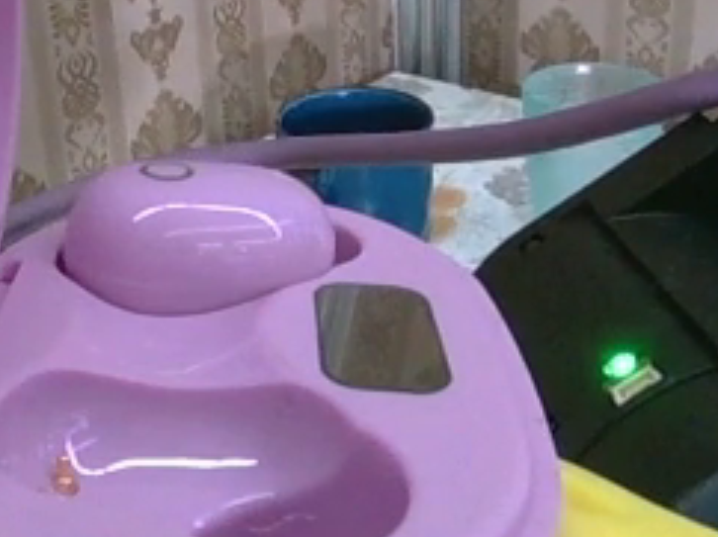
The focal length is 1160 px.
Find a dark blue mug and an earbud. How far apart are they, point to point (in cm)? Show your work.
Dark blue mug: pixel (384, 191), depth ≈ 62.8 cm
Earbud: pixel (167, 235), depth ≈ 8.5 cm
Offset in the image plane ≈ 10.0 cm
Depth offset = 62.8 - 8.5 = 54.3 cm
Total distance = √(offset in the image plane² + depth offset²) = √(10.0² + 54.3²) = 55.2 cm
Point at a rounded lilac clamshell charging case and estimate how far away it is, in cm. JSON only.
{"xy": [206, 449], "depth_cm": 7.1}
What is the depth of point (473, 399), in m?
0.071
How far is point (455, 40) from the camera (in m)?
0.973
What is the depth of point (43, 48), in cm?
70.9
